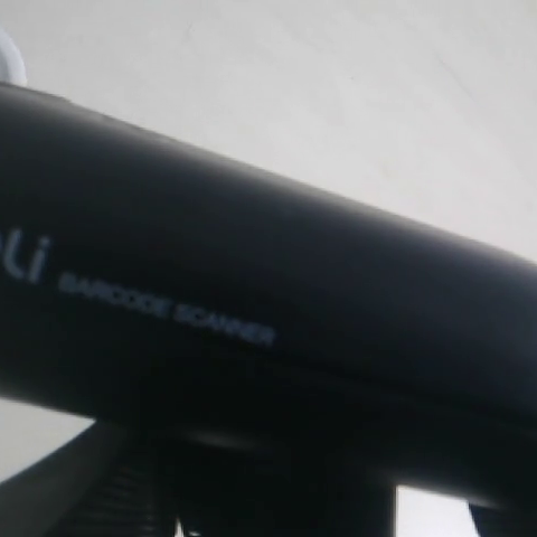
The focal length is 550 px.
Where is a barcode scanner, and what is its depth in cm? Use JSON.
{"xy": [171, 288], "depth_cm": 5.9}
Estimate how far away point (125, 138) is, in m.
0.07
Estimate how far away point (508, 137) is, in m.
0.40
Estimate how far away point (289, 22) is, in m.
0.33
